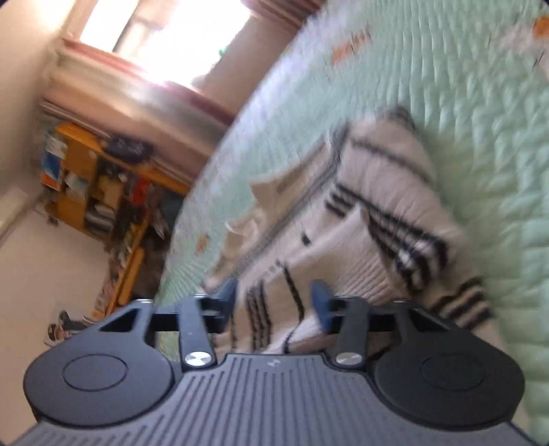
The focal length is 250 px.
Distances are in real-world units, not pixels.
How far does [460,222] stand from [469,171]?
1.15 inches

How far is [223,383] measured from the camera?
4.8cm

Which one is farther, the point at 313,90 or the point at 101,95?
the point at 101,95

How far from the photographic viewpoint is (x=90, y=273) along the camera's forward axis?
189.0cm

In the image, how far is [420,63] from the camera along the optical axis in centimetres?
16.4

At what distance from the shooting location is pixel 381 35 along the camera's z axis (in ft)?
0.811

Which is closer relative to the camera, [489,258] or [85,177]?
[489,258]

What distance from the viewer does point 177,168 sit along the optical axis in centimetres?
215.2

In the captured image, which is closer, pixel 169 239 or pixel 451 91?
pixel 451 91

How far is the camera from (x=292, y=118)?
40.2 centimetres

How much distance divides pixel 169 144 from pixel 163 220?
68.4 cm

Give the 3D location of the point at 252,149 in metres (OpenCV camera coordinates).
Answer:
(-0.050, -0.163, 0.554)

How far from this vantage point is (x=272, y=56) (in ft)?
6.087

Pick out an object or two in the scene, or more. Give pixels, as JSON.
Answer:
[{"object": "striped garment", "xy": [371, 205]}]

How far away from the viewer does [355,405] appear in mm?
40

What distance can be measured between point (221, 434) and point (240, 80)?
7.583 ft

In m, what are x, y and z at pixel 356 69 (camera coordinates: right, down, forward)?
(0.103, -0.194, 0.270)

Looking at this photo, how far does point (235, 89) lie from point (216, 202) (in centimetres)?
174.5
